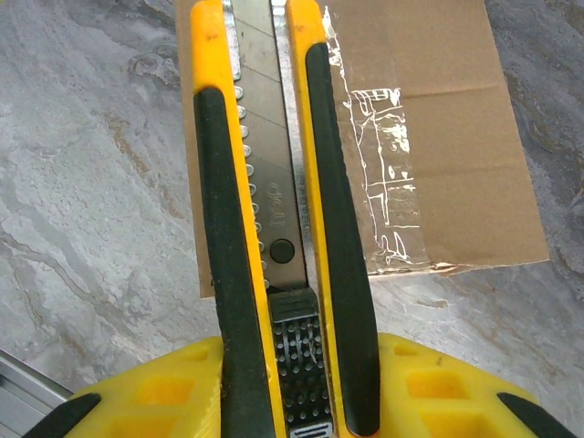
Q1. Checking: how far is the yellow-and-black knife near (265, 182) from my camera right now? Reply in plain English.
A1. The yellow-and-black knife near (265, 182) sits 81 millimeters from the camera.

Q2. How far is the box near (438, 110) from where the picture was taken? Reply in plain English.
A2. Along the camera's viewing axis, the box near (438, 110) is 140 millimeters out.

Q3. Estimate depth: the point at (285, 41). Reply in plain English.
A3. The distance from the camera to the point at (285, 41) is 79 millimeters.

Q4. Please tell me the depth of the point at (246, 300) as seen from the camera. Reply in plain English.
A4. Measured from the camera, the point at (246, 300) is 72 millimeters away.

